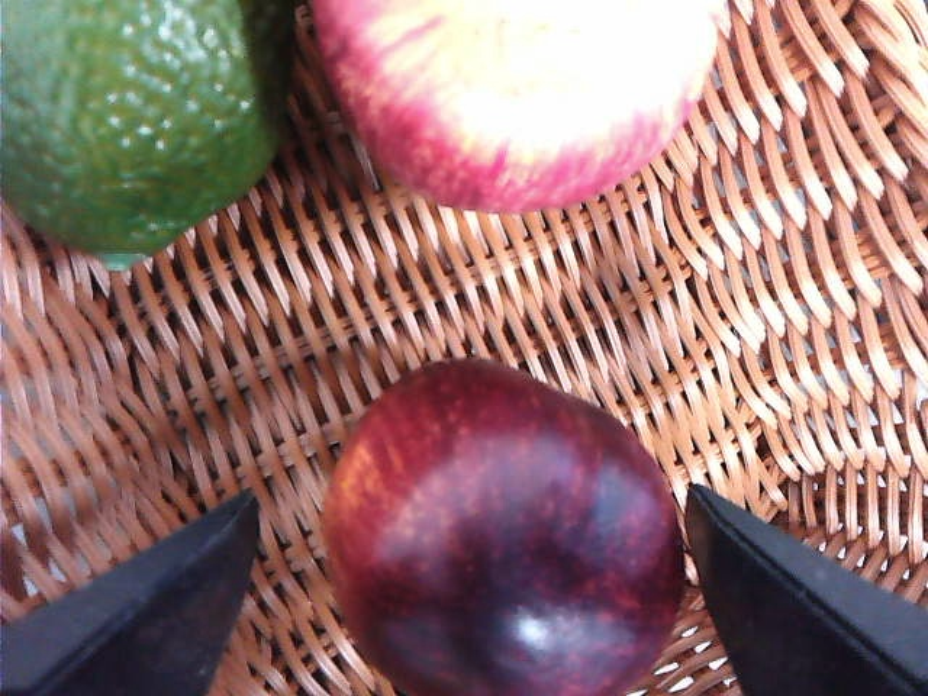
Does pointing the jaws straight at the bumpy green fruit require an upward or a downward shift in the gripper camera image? up
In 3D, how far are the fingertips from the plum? roughly 2.5 centimeters
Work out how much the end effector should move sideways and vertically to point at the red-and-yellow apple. right: 0.6 centimeters / up: 7.2 centimeters
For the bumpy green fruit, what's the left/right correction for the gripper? left: 5.5 centimeters
